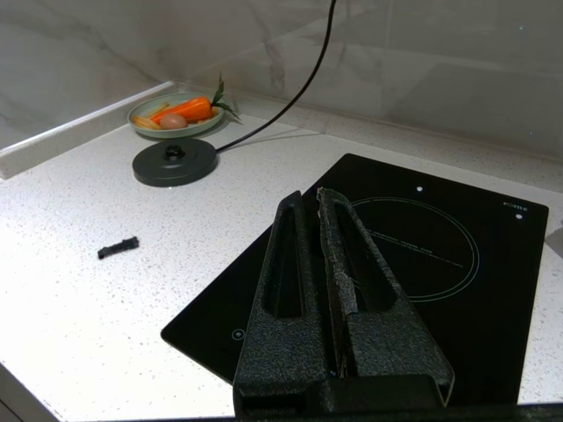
Do you think the spot at [291, 113] or the spot at [407, 180] is closer to the camera?
Answer:
The spot at [407, 180]
What's the z-distance of the spot at [477, 377] from the camera? I need it in centimeters.
Answer:
About 32.7 centimetres
Tell me if the spot at [149, 292] is farther away than the spot at [460, 332]. Yes or no?
Answer:
Yes
What's the depth of the spot at [181, 265] in this frame? I need it in centimeters.
Answer:
About 45.9 centimetres
Need depth of the spot at [64, 31] from the camera. I need it in centimeters.
Answer:
About 64.8 centimetres
